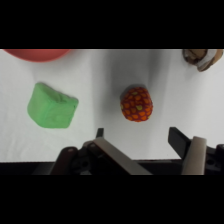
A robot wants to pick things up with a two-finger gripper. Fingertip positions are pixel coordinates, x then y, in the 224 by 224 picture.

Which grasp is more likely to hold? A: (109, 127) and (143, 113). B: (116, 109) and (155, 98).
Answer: B

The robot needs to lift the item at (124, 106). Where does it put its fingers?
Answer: [[117, 114], [154, 92]]

